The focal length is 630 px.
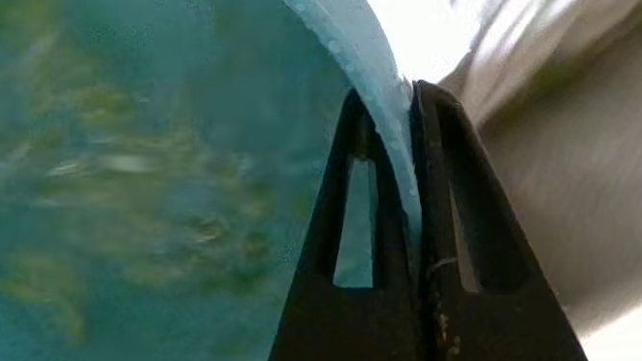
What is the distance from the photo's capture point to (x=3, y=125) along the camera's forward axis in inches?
6.62

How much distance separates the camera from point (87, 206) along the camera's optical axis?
7.03 inches

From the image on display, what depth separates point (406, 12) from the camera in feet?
1.40

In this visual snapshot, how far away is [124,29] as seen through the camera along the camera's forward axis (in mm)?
158

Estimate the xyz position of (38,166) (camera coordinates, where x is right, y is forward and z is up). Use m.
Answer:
(-0.078, 0.175, 0.004)

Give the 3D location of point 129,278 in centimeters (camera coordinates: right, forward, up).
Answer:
(-5.4, 18.2, -2.7)

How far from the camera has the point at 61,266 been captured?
179mm

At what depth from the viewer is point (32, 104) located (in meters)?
0.17

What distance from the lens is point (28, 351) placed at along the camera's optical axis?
0.17 m

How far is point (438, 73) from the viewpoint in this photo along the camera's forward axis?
44.4cm

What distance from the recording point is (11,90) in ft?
0.54
